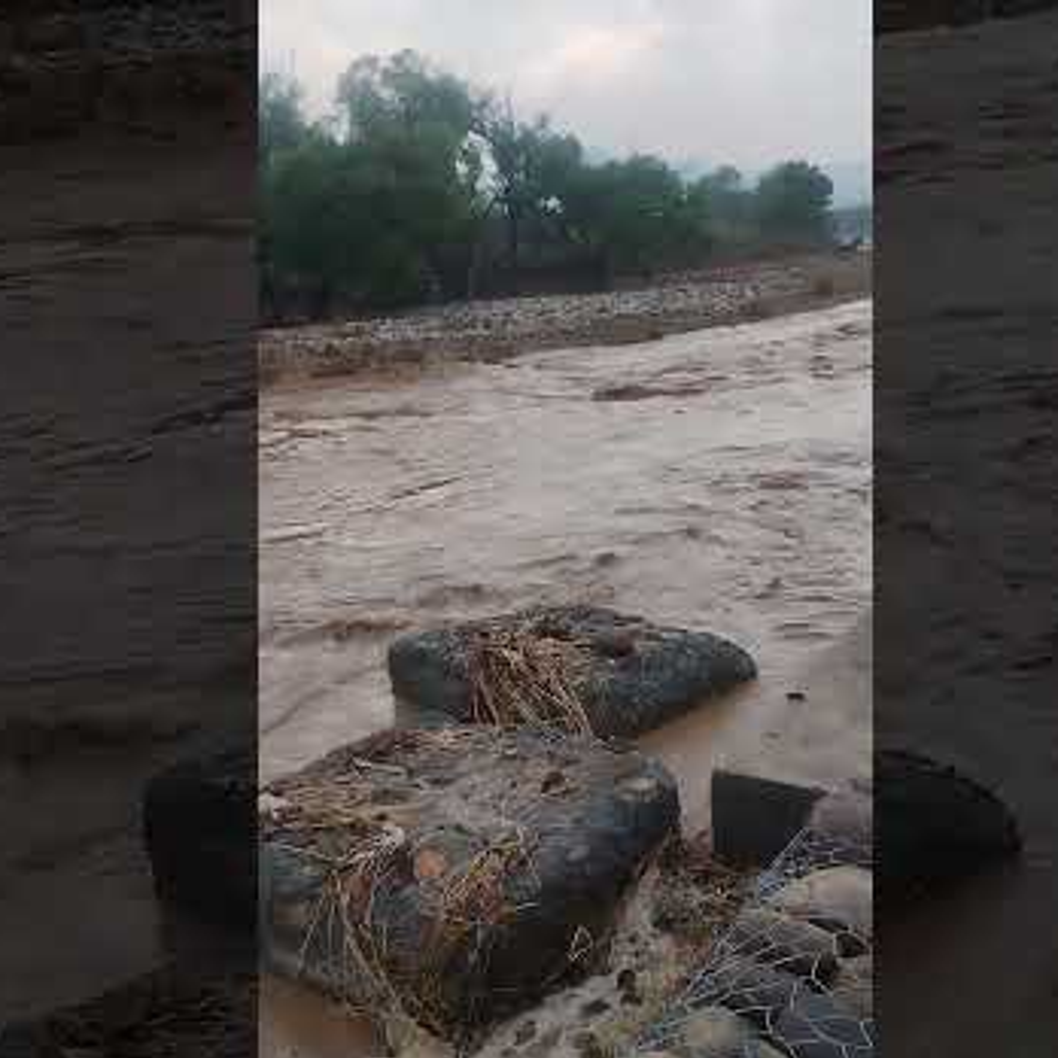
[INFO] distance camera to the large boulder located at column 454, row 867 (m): 4.58
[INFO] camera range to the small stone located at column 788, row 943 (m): 4.27
